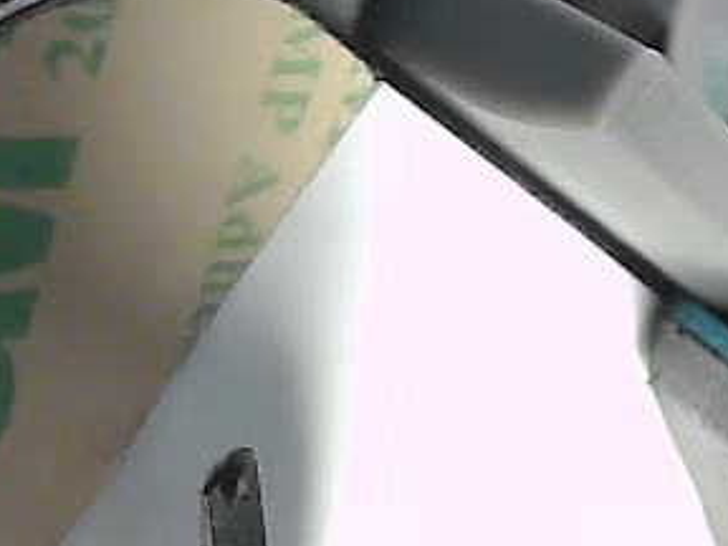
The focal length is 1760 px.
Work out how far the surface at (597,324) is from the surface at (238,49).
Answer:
5.3 cm
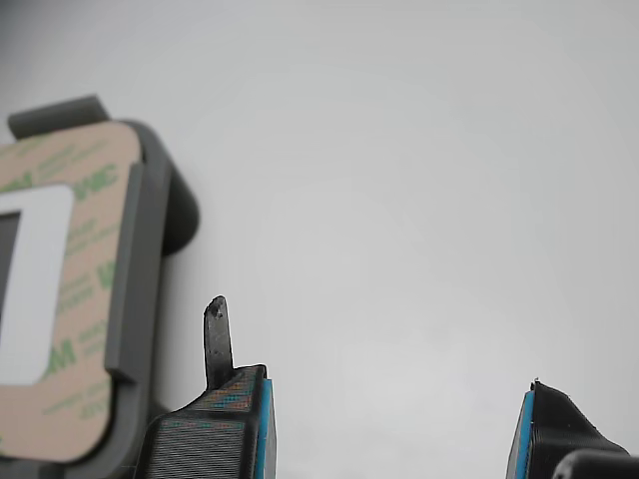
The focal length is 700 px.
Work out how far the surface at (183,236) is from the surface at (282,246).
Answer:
4.2 cm
